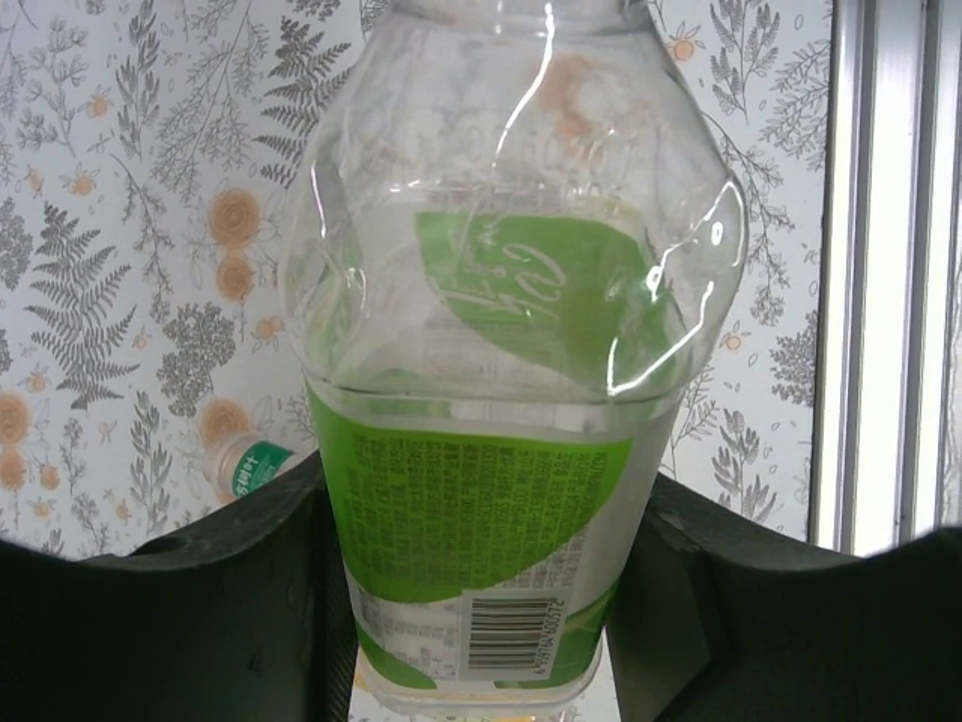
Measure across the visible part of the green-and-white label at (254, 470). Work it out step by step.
True span ≈ 3.8 cm
Endpoints: (235, 493), (276, 445)
Span in the image = √((276 − 235)² + (493 − 445)²) = 63 px
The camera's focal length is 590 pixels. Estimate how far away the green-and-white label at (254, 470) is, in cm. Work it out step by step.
Depth = focal length × true span ÷ span in the image = 590 × 3.8 ÷ 63 = 35.6 cm
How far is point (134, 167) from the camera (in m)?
0.423
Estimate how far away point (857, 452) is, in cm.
32.8
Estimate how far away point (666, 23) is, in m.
0.338
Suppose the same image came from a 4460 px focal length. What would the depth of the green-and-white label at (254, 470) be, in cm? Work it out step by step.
Depth = focal length × true span ÷ span in the image = 4460 × 3.8 ÷ 63 = 269.0 cm
